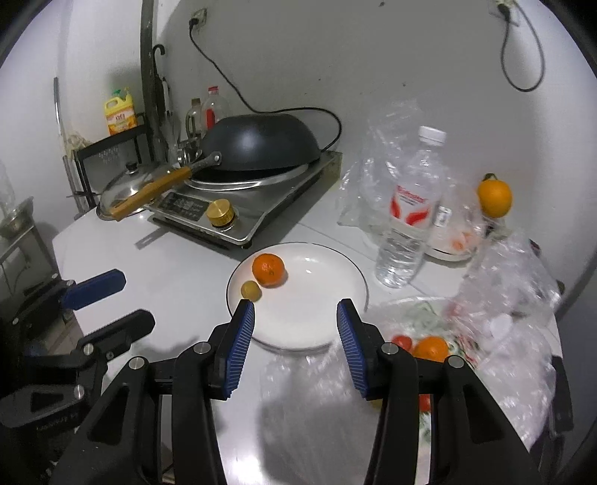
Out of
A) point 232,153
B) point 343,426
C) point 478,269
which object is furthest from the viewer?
point 232,153

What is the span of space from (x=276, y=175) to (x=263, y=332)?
0.280 m

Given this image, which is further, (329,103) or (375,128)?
(329,103)

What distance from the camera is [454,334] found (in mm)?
233

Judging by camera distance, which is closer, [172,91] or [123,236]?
[123,236]

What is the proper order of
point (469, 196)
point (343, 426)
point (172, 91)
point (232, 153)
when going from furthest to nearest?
point (172, 91) > point (232, 153) > point (469, 196) > point (343, 426)

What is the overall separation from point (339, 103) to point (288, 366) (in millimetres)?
609

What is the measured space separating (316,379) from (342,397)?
43 millimetres

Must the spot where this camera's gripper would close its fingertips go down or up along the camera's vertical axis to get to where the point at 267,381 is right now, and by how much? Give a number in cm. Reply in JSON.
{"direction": "down", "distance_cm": 11.0}

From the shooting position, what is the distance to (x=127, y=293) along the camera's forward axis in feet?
0.977

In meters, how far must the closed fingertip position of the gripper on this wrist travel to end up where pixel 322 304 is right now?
0.169

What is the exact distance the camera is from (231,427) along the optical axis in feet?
0.551

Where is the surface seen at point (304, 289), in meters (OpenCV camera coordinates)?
(0.013, 0.062, 0.309)

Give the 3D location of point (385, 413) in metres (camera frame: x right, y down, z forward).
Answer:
(0.025, 0.047, 0.047)

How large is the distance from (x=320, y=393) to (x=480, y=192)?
1.677ft

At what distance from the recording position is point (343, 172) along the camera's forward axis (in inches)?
25.20

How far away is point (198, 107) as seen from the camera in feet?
2.151

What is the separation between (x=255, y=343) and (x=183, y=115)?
0.974 metres

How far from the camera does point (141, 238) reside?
1.363ft

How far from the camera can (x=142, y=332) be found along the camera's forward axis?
109 mm

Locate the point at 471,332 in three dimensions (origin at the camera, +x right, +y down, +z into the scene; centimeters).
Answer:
(20.8, 10.5, 19.7)

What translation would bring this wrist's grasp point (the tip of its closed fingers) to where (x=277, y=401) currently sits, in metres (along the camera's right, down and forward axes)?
(-0.019, 0.124, 0.064)

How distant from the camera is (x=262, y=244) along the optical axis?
0.399 m

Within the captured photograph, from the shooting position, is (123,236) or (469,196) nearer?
(469,196)

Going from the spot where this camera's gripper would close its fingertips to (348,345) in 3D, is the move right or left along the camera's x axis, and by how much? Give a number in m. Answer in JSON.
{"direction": "right", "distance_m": 0.022}

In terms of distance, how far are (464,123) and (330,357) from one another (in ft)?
1.909

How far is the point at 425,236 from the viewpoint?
25.8 cm
